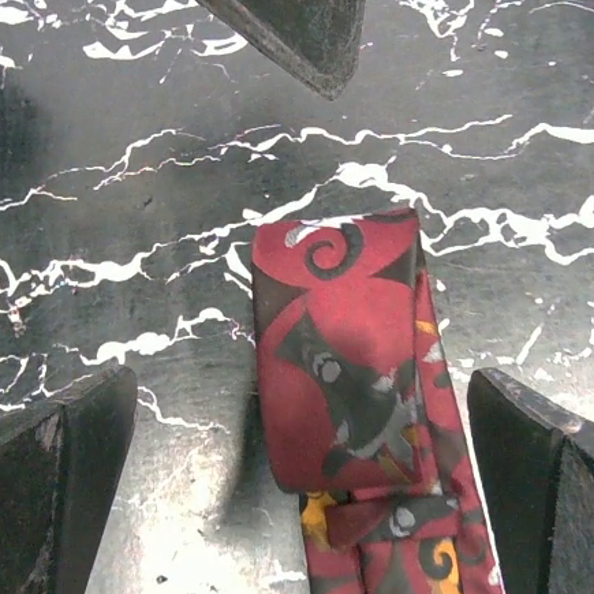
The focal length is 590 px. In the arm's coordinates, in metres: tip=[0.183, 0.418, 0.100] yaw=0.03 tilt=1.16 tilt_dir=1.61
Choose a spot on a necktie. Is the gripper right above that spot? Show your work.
Necktie: at (359, 406)
Where the gripper would land: (305, 395)
Gap right in the picture ≈ 0.016 m
Gap up in the picture ≈ -0.003 m
Picture right, in the arm's axes = (cos(yaw), sin(yaw)) = (cos(0.03), sin(0.03)) = (1.000, 0.030)
Picture up, in the arm's axes = (-sin(yaw), cos(yaw)) = (-0.030, 1.000)
Move = gap right × picture right + gap up × picture up = 0.016 × (1.000, 0.030) + (-0.003) × (-0.030, 1.000) = (0.016, -0.003) m
Target = tip + move = (0.183, 0.418) + (0.016, -0.003) = (0.199, 0.415) m
Length of the move = √(0.016² + (-0.003)²) = 0.016 m
Lined up (within 0.02 m)? 0.016 < 0.02, so yes
